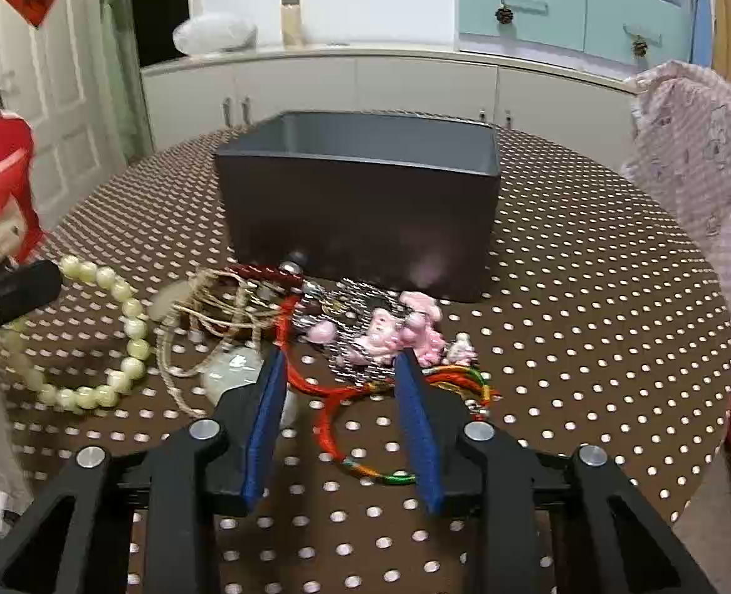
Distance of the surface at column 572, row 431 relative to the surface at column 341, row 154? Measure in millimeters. 219 mm or so.
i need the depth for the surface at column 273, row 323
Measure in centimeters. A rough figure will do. 17 cm, roughly.
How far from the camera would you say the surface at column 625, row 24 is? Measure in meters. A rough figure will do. About 0.68 m.
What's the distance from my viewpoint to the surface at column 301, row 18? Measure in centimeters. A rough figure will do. 120 cm.
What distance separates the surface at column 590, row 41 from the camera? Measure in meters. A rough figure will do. The camera is 0.75 m from the surface at column 590, row 41.
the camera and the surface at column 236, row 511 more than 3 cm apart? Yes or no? yes
